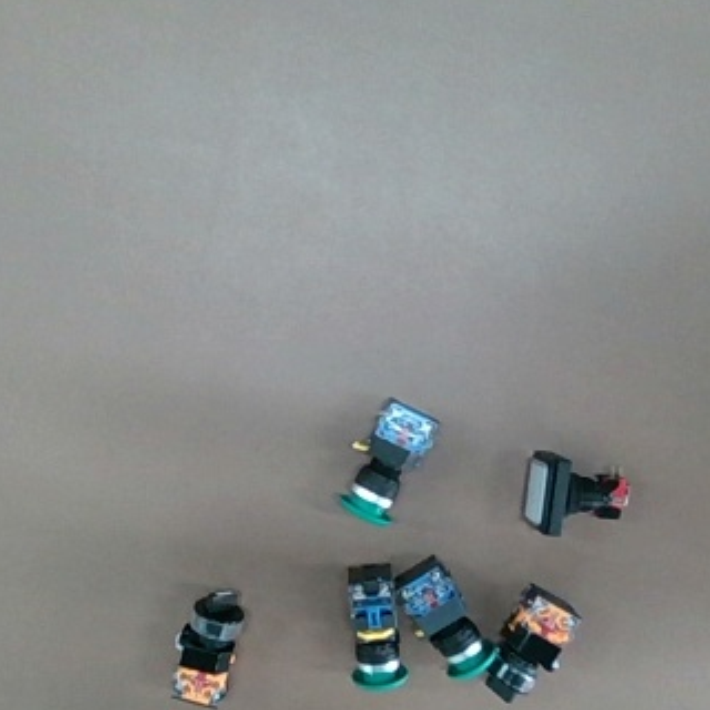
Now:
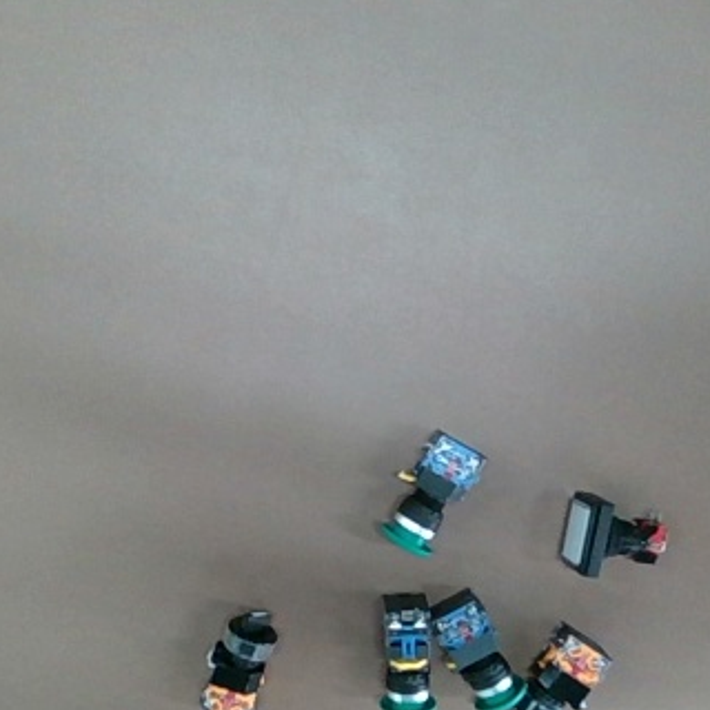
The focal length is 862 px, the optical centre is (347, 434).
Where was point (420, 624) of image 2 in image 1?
[384, 594]
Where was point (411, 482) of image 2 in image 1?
[365, 452]
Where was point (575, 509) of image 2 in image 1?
[534, 468]
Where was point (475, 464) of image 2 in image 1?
[428, 429]
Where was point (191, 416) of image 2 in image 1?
[142, 399]
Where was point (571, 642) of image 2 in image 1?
[539, 602]
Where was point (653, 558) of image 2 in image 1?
[616, 512]
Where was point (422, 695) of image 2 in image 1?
[392, 665]
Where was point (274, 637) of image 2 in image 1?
[240, 616]
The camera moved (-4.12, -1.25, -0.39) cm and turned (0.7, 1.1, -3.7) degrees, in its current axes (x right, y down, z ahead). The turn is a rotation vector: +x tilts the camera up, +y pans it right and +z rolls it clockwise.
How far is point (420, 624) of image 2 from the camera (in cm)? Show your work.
Match in image 1: (384, 594)
Lens distortion: small
With the camera's turn undone = (384, 594) rotated by (-0.7, -1.1, 3.7) degrees = (357, 606)
Parallax in x = 357 − 420 = -63 px
Pixels from centre = 357 − 347 = 10 px
Depth = (focal length × move right − pixels from centre × move ahead) / parallax = (862 × (-4.12) − 10 × (-0.39)) / (-63) = (-3551.44 − (-3.9)) / (-63) = -3547.54 / (-63) = 56.3 cm
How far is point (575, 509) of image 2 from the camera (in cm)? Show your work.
Match in image 1: (534, 468)
Lens distortion: small
With the camera's turn undone = (534, 468) rotated by (-0.7, -1.1, 3.7) degrees = (514, 490)
Parallax in x = 514 − 575 = -61 px
Pixels from centre = 514 − 347 = 167 px
Depth = (focal length × move right − pixels from centre × move ahead) / parallax = (862 × (-4.12) − 167 × (-0.39)) / (-61) = (-3551.44 − (-65.13)) / (-61) = -3486.31 / (-61) = 57.2 cm
